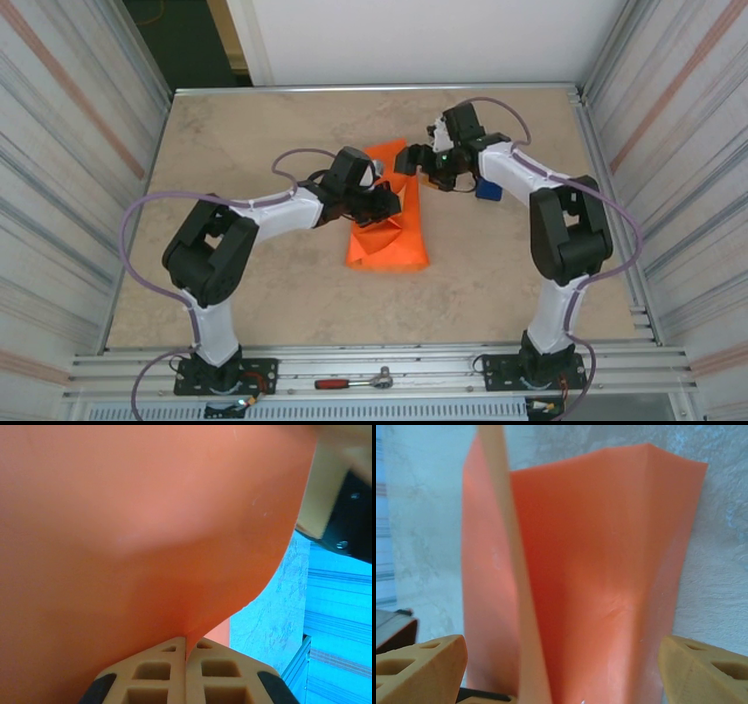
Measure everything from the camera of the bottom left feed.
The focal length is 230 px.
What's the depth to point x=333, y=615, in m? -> 0.561 m or so.
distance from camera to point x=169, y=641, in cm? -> I'd estimate 8.5 cm.
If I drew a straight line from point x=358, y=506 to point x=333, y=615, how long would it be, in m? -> Looks like 0.550 m.
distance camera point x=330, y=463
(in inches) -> Close to 4.3 in.
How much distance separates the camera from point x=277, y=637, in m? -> Around 0.405 m.
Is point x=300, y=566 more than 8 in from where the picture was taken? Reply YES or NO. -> YES
